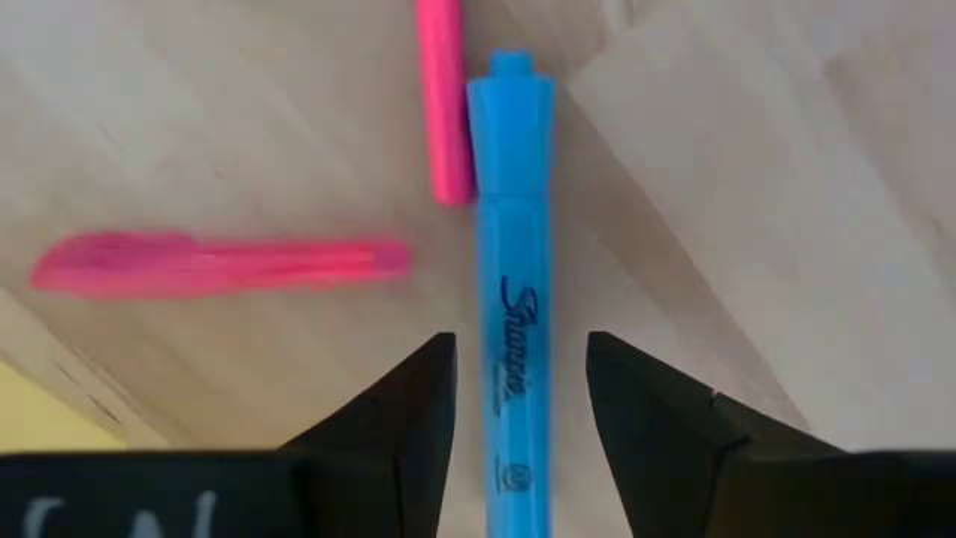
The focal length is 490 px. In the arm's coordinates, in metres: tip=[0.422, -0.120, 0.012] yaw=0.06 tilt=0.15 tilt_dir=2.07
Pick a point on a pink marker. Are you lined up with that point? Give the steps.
Pink marker: at (100, 266)
Where the gripper would land: (526, 357)
Gap right in the picture ≈ -0.102 m
Gap up in the picture ≈ 0.019 m
Picture right, in the arm's axes = (cos(yaw), sin(yaw)) = (cos(0.06), sin(0.06)) = (0.998, 0.060)
Picture up, in the arm's axes = (-sin(yaw), cos(yaw)) = (-0.060, 0.998)
Move = gap right · picture right + gap up · picture up = -0.102 · (0.998, 0.060) + 0.019 · (-0.060, 0.998) = (-0.103, 0.013) m
Target = tip + move = (0.422, -0.120) + (-0.103, 0.013) = (0.319, -0.107) m
Length of the move = √((-0.103)² + 0.013²) = 0.104 m
Lined up (within 0.02 m)? 0.104 ≥ 0.02, so no
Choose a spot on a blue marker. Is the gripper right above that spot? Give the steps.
Blue marker: at (510, 96)
Where the gripper would land: (526, 357)
Gap right in the picture ≈ -0.005 m
Gap up in the picture ≈ 0.056 m
Picture right, in the arm's axes = (cos(yaw), sin(yaw)) = (cos(0.06), sin(0.06)) = (0.998, 0.060)
Picture up, in the arm's axes = (-sin(yaw), cos(yaw)) = (-0.060, 0.998)
Move = gap right · picture right + gap up · picture up = -0.005 · (0.998, 0.060) + 0.056 · (-0.060, 0.998) = (-0.008, 0.056) m
Target = tip + move = (0.422, -0.120) + (-0.008, 0.056) = (0.414, -0.064) m
Length of the move = √((-0.008)² + 0.056²) = 0.057 m
Lined up (within 0.02 m)? 0.057 ≥ 0.02, so no
